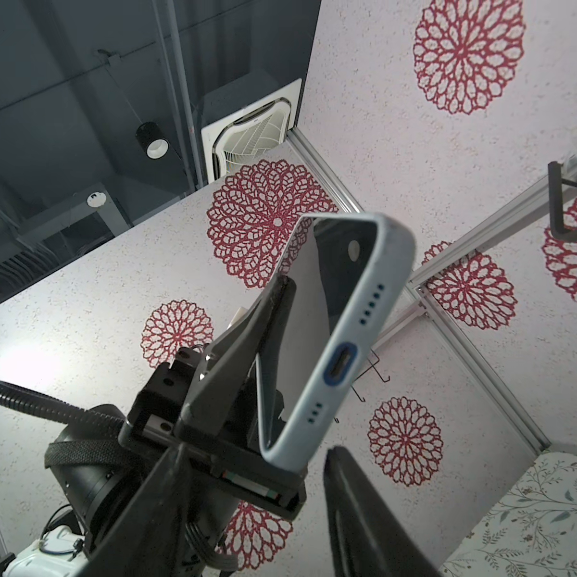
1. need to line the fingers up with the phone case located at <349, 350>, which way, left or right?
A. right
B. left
A. right
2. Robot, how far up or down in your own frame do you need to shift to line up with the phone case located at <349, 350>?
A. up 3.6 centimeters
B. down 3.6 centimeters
A. up 3.6 centimeters
